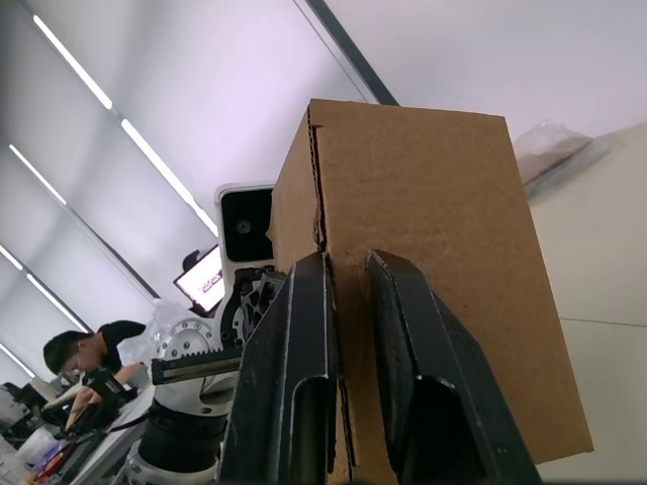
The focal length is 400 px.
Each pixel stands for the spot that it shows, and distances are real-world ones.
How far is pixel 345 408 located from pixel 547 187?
62.9cm

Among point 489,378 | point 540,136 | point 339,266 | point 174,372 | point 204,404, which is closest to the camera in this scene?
point 489,378

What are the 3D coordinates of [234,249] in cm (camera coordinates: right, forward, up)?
(-4.5, 22.2, -0.6)

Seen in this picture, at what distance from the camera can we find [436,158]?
0.12 m

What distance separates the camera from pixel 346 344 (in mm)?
93

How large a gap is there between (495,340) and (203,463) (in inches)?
10.01

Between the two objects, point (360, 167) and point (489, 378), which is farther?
point (360, 167)

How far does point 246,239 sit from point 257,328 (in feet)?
0.52

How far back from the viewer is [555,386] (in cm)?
10.5

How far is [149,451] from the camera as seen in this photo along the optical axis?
0.27 m

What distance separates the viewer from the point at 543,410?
101 millimetres

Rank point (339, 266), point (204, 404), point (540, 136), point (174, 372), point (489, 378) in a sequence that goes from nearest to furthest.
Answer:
point (489, 378) < point (339, 266) < point (174, 372) < point (204, 404) < point (540, 136)

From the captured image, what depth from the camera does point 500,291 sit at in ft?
0.36

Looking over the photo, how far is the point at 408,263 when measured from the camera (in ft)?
0.28

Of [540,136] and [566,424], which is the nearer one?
[566,424]

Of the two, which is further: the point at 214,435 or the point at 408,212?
the point at 214,435

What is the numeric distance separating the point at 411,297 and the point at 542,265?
0.07m

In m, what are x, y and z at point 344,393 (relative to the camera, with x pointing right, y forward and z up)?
(0.007, 0.090, -0.036)

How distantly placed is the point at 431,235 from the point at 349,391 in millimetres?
47

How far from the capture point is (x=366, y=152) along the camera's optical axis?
11.0cm

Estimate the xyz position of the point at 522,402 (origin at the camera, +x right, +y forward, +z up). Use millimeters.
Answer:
(54, 100, -43)

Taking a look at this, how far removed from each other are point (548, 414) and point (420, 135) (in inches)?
3.30

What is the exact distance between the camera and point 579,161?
569 mm
